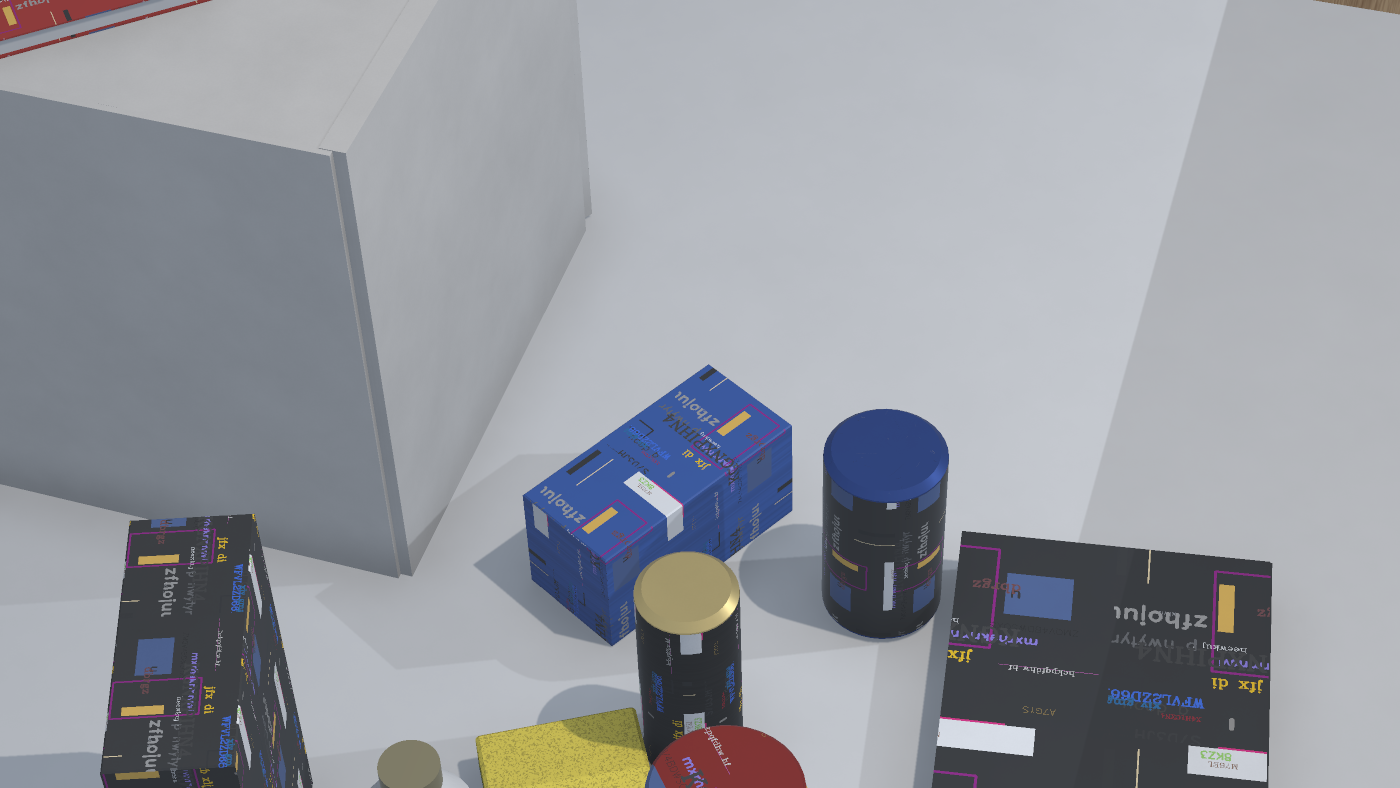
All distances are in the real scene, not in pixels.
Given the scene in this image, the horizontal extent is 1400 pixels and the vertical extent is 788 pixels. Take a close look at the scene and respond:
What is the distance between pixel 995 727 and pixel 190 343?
0.47 meters

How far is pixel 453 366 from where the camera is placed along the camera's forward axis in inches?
61.23

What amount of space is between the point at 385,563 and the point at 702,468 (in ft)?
0.62

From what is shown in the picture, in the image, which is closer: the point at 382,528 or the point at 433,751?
the point at 433,751

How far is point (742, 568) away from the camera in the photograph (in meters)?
1.56

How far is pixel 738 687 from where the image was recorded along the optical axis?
1423mm

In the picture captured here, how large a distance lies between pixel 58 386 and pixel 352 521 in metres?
0.18

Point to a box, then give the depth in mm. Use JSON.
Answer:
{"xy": [658, 497], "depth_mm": 1500}

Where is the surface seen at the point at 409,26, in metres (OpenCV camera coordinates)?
(-0.146, -0.185, 1.396)

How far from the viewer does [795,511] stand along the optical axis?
62.53 inches

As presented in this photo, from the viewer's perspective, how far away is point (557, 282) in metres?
1.72

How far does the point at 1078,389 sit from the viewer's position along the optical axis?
164.8 cm

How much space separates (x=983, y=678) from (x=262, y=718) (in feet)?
1.29

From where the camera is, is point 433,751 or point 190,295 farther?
point 190,295

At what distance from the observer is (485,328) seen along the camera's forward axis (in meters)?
1.60

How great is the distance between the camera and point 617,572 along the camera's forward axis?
1.49m

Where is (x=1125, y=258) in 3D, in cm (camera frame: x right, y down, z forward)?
(26.5, -8.4, 172.4)

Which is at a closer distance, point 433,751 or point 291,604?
point 433,751
